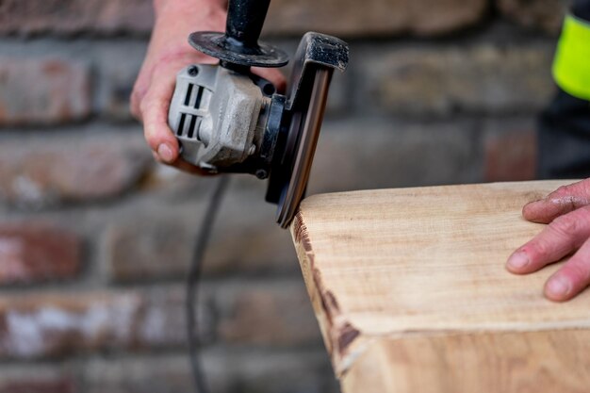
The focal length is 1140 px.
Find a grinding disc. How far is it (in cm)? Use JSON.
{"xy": [303, 148], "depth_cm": 83.3}
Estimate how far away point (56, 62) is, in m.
1.24
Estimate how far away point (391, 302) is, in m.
0.73
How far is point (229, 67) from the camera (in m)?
0.86
